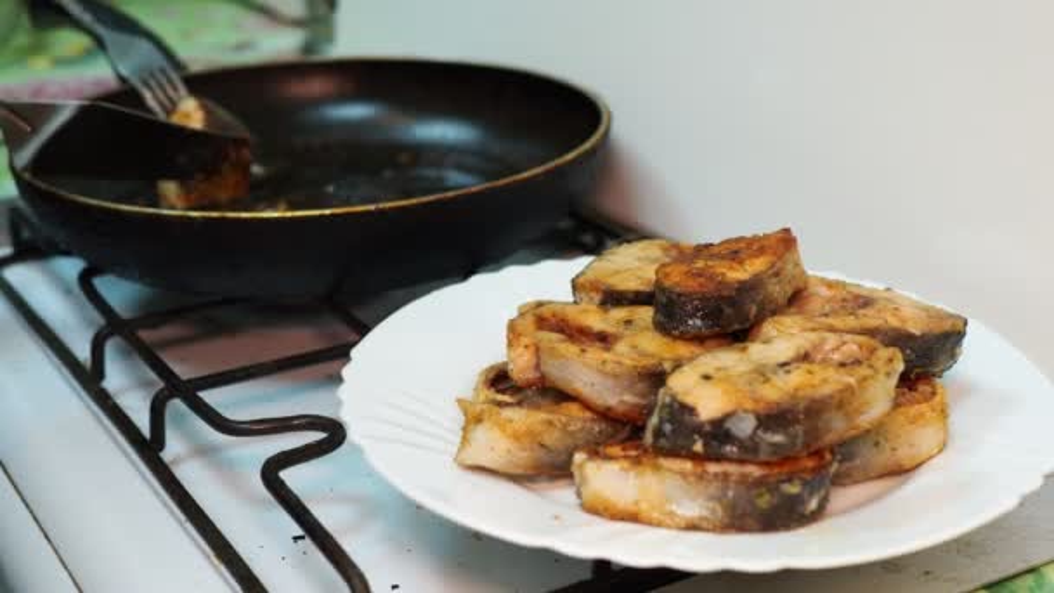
the fried fish steak at x=701, y=488 distance to camera	65 centimetres
the point at x=765, y=288 distance to camera	73 centimetres
the stack of fried fish distance to camera	65 centimetres
the point at x=567, y=366 distance to camera	70 centimetres
the point at x=543, y=280 distance to camera	86 centimetres
the point at x=652, y=325 distance to camera	73 centimetres
the stack of fried fish at x=713, y=385 ↔ the fried fish steak at x=701, y=488 distance	3 centimetres
